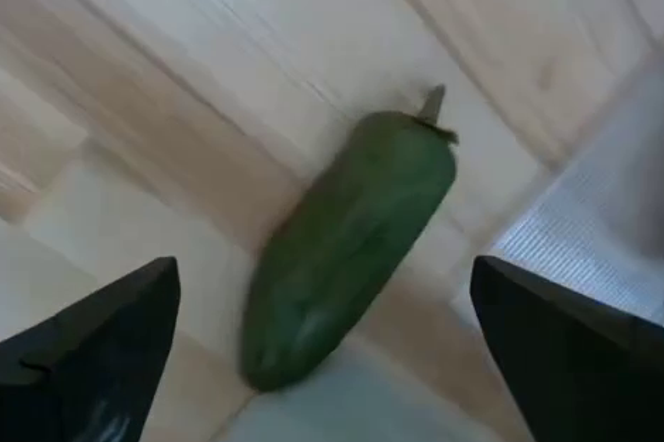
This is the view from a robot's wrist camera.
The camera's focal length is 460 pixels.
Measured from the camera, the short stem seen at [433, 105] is 7.1 inches away.
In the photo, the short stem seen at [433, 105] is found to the right of the gripper.
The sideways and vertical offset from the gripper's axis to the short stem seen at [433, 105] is 1.9 inches right and 1.1 inches up.
